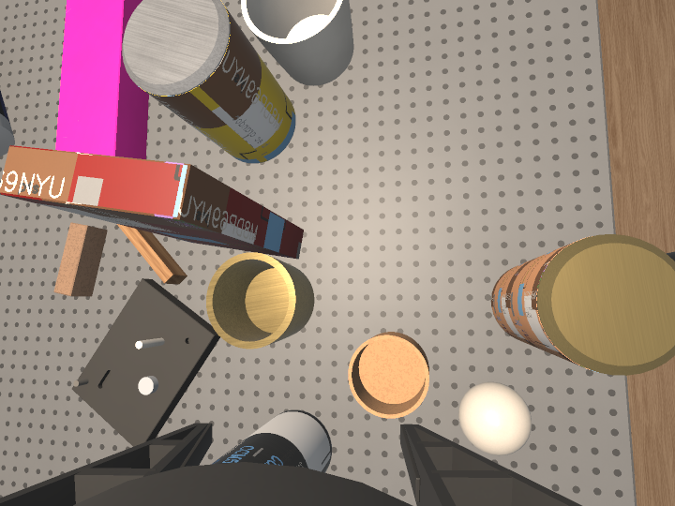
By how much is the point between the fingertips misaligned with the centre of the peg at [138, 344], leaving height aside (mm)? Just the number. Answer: 170
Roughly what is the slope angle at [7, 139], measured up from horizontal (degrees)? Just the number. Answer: 89
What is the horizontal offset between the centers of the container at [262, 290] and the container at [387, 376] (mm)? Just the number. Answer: 99
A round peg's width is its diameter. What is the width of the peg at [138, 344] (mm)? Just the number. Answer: 6
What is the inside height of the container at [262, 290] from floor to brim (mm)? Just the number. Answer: 46
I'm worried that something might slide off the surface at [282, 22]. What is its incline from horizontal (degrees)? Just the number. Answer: 83
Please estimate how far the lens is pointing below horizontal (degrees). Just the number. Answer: 76
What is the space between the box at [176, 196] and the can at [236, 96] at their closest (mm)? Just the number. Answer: 47
